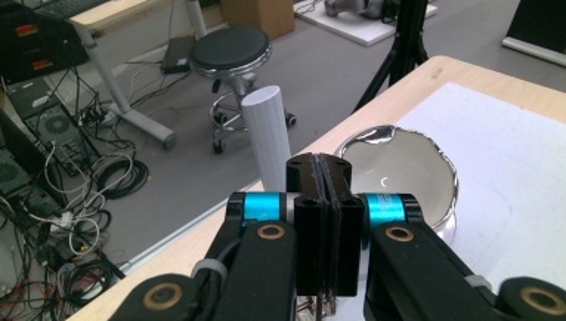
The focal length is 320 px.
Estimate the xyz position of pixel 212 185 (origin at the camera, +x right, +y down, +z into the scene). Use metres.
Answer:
(-0.297, 0.106, 1.348)

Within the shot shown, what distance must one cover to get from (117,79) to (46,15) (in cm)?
104.6

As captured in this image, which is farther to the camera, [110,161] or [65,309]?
[110,161]

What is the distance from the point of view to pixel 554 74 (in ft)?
5.36

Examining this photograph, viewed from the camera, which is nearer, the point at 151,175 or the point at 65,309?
the point at 65,309

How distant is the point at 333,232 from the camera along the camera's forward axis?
0.08 m

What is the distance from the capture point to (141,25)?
1.59m

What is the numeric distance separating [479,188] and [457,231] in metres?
0.08

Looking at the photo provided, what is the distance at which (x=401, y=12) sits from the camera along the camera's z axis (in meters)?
1.28

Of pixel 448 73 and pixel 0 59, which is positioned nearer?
pixel 448 73

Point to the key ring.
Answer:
(312, 315)

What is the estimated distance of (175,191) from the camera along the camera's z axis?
1343 millimetres

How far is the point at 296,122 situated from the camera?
1.59 metres

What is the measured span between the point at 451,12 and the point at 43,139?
2563 mm

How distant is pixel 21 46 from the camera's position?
6.841 feet

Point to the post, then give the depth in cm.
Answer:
(268, 136), 16.5 cm

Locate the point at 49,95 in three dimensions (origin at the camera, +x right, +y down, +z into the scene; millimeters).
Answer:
(-985, -274, 1355)

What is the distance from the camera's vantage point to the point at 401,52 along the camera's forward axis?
4.476 feet

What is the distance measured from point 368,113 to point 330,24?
1882 millimetres
